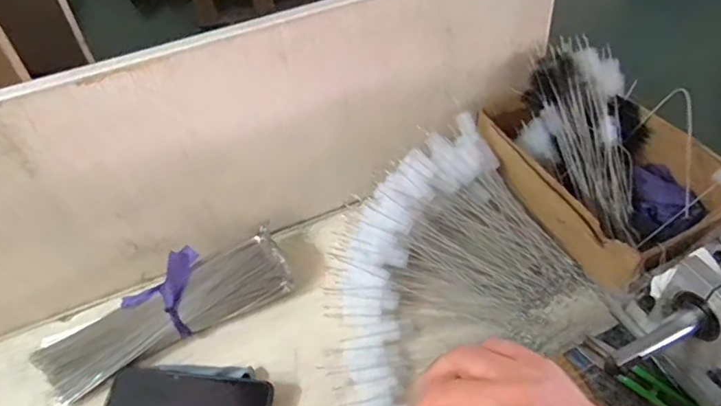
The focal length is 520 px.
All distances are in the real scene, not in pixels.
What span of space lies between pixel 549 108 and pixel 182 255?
1.565 ft

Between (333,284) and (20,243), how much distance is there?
1.054 ft

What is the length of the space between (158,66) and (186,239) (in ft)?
0.714

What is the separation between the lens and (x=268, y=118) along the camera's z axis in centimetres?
58.3

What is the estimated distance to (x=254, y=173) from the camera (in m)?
0.622

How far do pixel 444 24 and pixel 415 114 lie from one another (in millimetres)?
119

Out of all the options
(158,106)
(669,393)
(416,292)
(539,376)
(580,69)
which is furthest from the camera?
(580,69)

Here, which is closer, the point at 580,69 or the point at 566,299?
the point at 566,299

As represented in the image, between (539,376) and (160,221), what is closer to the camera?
(539,376)

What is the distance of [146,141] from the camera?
0.535 m

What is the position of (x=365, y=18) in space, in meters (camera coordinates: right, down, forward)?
(0.007, -0.190, 0.537)

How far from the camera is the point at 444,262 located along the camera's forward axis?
58.6 cm

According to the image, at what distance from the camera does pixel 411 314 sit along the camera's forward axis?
0.568 m

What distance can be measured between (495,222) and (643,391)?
234 mm

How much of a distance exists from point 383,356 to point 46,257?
1.212 ft

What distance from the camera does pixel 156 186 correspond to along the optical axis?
1.879 feet

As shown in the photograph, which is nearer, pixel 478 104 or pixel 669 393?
pixel 669 393

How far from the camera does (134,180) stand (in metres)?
0.556

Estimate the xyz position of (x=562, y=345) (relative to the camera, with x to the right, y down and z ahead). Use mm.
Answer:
(214, 150, 542)

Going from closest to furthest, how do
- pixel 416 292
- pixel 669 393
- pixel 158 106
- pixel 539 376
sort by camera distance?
pixel 539 376, pixel 669 393, pixel 158 106, pixel 416 292

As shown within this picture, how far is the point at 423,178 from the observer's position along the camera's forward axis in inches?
24.57

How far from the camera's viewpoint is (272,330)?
57.2cm

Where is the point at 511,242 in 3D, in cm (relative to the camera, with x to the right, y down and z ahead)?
(17.8, 4.6, 60.4)
